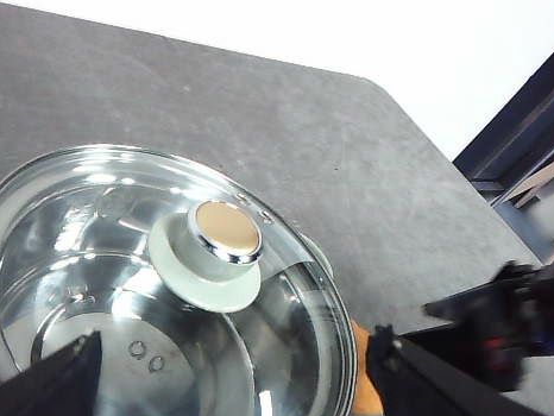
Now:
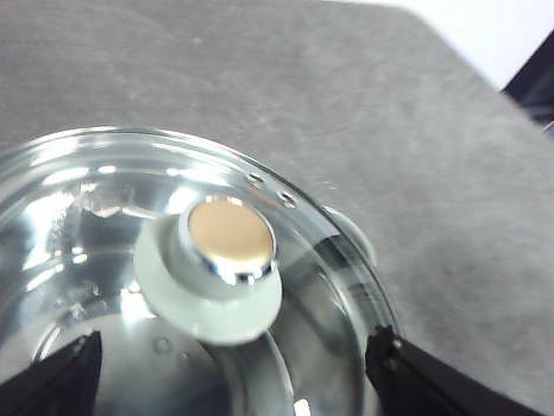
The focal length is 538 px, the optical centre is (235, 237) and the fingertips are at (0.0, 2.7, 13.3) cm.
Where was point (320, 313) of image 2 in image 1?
[283, 319]
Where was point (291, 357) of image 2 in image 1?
[253, 353]
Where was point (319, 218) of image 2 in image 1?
[289, 237]
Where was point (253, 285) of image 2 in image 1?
[241, 268]
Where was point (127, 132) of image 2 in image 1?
[145, 152]
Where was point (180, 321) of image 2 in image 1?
[181, 290]
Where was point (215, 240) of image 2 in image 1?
[215, 230]
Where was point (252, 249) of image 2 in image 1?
[243, 241]
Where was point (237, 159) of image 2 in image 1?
[226, 185]
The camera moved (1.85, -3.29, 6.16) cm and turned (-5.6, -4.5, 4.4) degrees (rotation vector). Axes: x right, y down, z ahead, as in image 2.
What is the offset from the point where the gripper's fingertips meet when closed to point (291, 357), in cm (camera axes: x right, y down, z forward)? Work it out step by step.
Match in image 1: (253, 353)
Lens distortion: small
Corrected for the turn = (253, 353) rotated by (5.6, 4.5, -4.4) degrees = (302, 296)
Parallax in y = 296 - 357 = -61 px
Pixels from centre = 296 - 237 = 59 px
Depth = (focal length · move down - pixels from centre · move ahead) / parallax = (538 · (-3.29) - 59 · 6.16) / (-61) = (-1770.02 - 363.44) / (-61) = -2133.46 / (-61) = 35.0 cm
Right of the camera = (x - centre x) · depth / focal length = (291 - 235) · 35.0 / 538 = 3.6 cm
Down from the camera = (y - centre y) · depth / focal length = (357 - 237) · 35.0 / 538 = 7.8 cm
From the fingertips = (right, down, depth) - fingertips = (3.6, 7.8, 35.0) - (0.0, 2.7, 13.3) = (3.6, 5.1, 21.7) cm
Between the fingers? no
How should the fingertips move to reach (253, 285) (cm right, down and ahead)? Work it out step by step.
Match in image 1: (241, 268)
Lens distortion: small
Corrected for the turn = (241, 268) rotated by (5.6, 4.5, -4.4) degrees = (284, 213)
Parallax in y = 213 - 285 = -72 px
Pixels from centre = 213 - 237 = -24 px
Depth = (focal length · move down - pixels from centre · move ahead) / parallax = (538 · (-3.29) - (-24) · 6.16) / (-72) = (-1770.02 - (-147.84)) / (-72) = -1622.18 / (-72) = 22.5 cm
Right of the camera = (x - centre x) · depth / focal length = (253 - 235) · 22.5 / 538 = 0.8 cm
Down from the camera = (y - centre y) · depth / focal length = (285 - 237) · 22.5 / 538 = 2.0 cm
From the fingertips = (right, down, depth) - fingertips = (0.8, 2.0, 22.5) - (0.0, 2.7, 13.3) = (0.8, -0.7, 9.2) cm
Between the fingers? no
